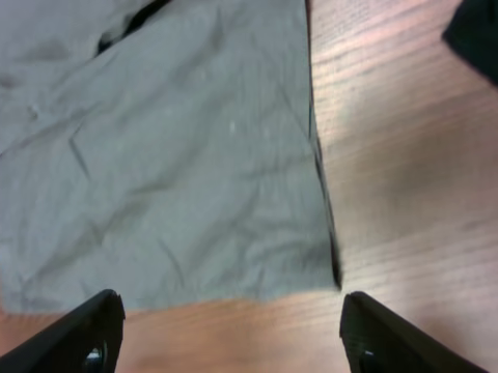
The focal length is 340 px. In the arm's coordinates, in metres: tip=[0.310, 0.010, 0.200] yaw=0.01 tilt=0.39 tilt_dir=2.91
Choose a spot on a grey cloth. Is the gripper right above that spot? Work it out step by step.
Grey cloth: pixel (141, 146)
Where the gripper would land: (325, 149)
Error right in the image: about -0.186 m
Error up in the image: about -0.015 m
Image right, in the arm's axes = (cos(yaw), sin(yaw)) = (cos(0.01), sin(0.01)) = (1.000, 0.010)
Image up, in the arm's axes = (-sin(yaw), cos(yaw)) = (-0.010, 1.000)
Move = error right * image right + error up * image up = -0.186 * (1.000, 0.010) + (-0.015) * (-0.010, 1.000) = (-0.186, -0.017) m
Target = tip + move = (0.310, 0.010) + (-0.186, -0.017) = (0.124, -0.007) m
Length of the move = sqrt((-0.186)^2 + (-0.017)^2) = 0.187 m
Lined up (within 0.02 m)? 0.187 >= 0.02, so no
